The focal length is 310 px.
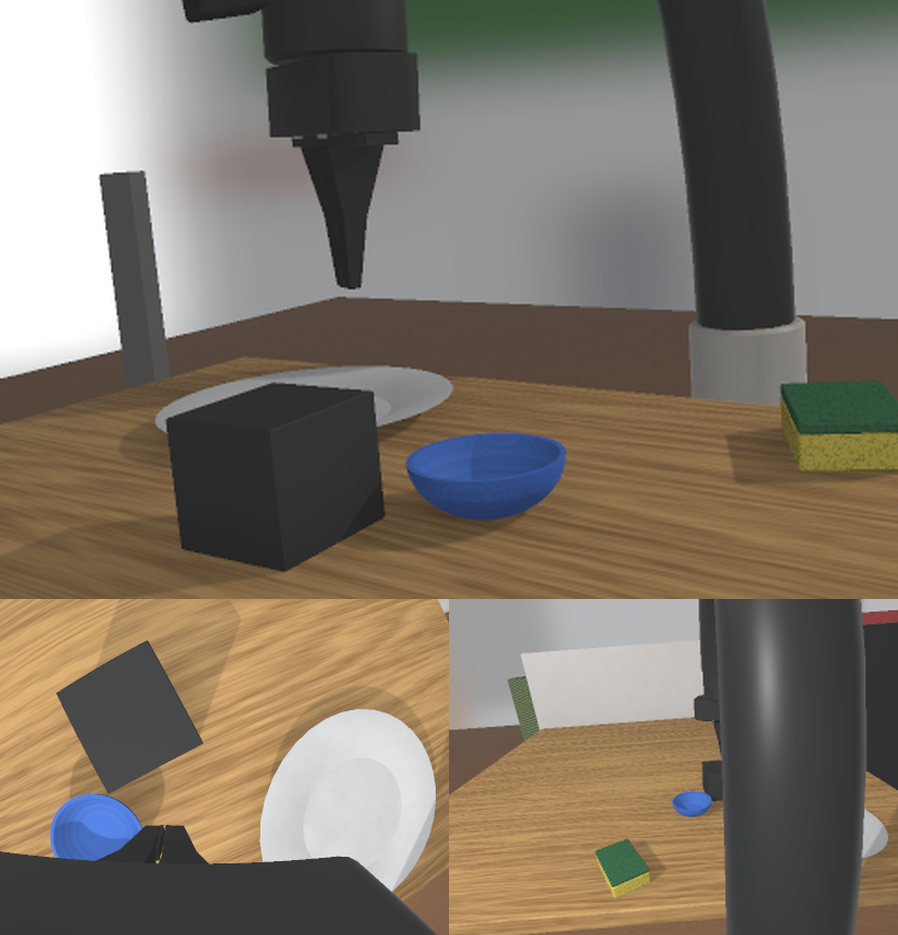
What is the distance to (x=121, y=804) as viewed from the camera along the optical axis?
8.56 inches

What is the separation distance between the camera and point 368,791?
10.66 inches

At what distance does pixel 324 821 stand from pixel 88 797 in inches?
7.97

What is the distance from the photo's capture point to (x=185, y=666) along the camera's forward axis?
239mm

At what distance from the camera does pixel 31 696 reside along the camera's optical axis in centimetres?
22.2

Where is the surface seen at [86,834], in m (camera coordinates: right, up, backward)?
(-0.117, -0.059, -0.239)

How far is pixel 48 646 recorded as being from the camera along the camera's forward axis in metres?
0.220

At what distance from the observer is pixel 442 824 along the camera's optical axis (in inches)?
11.72

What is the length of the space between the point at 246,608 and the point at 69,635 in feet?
0.509

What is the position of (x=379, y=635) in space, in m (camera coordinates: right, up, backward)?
(0.160, 0.129, -0.261)

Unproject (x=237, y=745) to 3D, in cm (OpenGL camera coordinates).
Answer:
(1.1, 1.8, -25.2)

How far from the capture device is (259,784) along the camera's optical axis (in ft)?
0.849

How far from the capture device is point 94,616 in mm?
223

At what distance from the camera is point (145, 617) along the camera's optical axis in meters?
0.230
